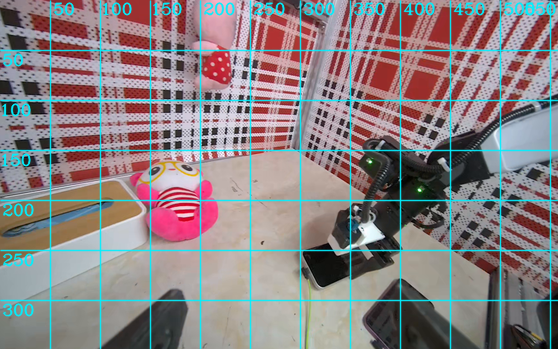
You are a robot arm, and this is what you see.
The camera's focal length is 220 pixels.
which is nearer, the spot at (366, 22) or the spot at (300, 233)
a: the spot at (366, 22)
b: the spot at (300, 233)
b: the spot at (300, 233)
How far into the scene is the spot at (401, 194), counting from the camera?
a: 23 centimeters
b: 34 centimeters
b: 34 centimeters
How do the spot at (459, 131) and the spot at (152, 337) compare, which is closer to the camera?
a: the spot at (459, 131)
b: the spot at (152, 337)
b: the spot at (152, 337)
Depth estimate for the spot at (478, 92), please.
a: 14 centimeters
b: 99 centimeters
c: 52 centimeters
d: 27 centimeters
c: 52 centimeters
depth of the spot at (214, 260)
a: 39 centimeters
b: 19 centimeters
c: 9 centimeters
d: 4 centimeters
a: 39 centimeters
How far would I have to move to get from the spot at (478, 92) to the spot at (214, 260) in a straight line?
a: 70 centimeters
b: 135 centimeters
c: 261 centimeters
a: 70 centimeters
